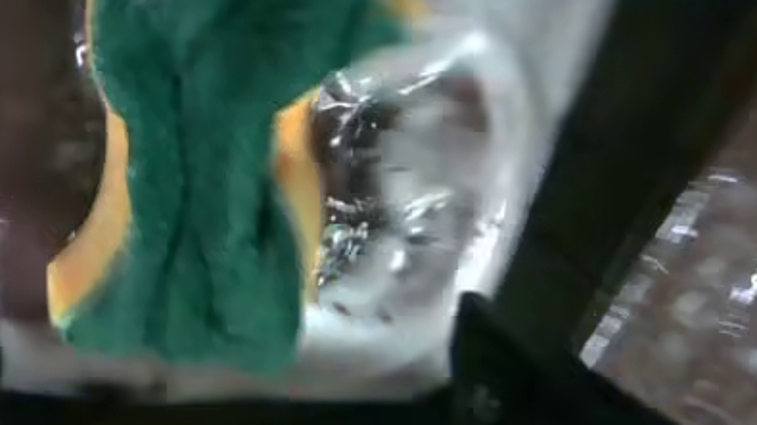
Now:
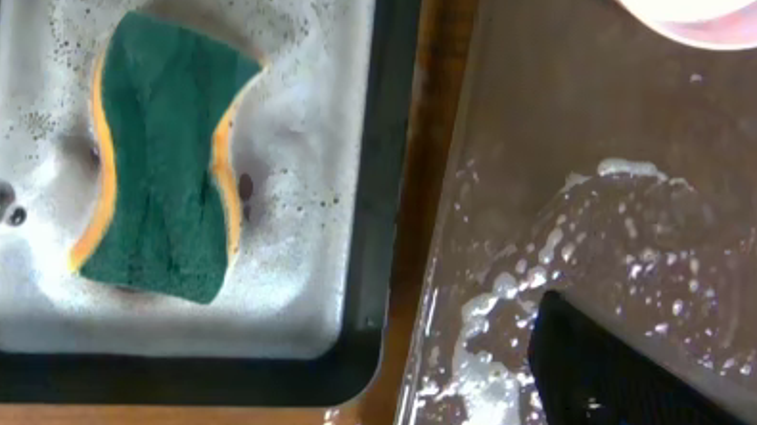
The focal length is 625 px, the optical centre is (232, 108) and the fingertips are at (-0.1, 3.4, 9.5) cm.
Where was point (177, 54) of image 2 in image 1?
out of view
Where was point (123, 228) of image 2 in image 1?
[138, 277]
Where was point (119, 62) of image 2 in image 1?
out of view
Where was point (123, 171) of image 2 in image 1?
[141, 191]
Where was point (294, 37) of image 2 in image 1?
out of view
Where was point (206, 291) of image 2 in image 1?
[268, 361]
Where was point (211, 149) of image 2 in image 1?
[279, 141]
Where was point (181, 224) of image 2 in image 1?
[228, 272]
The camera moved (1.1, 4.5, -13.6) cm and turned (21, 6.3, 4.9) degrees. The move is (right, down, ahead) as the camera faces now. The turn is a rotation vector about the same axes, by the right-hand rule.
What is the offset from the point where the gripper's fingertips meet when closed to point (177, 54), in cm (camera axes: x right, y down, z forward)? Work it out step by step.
Match in image 1: out of view, so can't triangulate
Depth: about 26.3 cm
Right of the camera = (x - centre x) * depth / focal length = (177 - 232) * 26.3 / 625 = -2.3 cm
Down from the camera = (y - centre y) * depth / focal length = (54 - 108) * 26.3 / 625 = -2.3 cm
Offset = (right, down, depth) - fingertips = (-2.3, -2.3, 26.3) - (-0.1, 3.4, 9.5) = (-2.2, -5.7, 16.8) cm
Is that point where the fingertips would close? no
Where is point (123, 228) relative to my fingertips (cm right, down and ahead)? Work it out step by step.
Match in image 1: (138, 277)
Lens distortion: small
Corrected for the turn = (138, 277) rotated by (-21, -6.3, -4.9) degrees = (69, 586)
Disparity in y = 586 - 228 = 358 px
Pixels from centre = 586 - 108 = 478 px
Depth = (focal length * move down - pixels from centre * move ahead) / disparity = (625 * 4.5 - 478 * (-13.6)) / 358 = (2812.5 - (-6500.8)) / 358 = 9313.3 / 358 = 26.0 cm
Right of the camera = (x - centre x) * depth / focal length = (123 - 232) * 26.0 / 625 = -4.5 cm
Down from the camera = (y - centre y) * depth / focal length = (228 - 108) * 26.0 / 625 = 5.0 cm
Offset = (right, down, depth) - fingertips = (-4.5, 5.0, 26.0) - (-0.1, 3.4, 9.5) = (-4.4, 1.6, 16.5) cm
Is that point where the fingertips would close? no
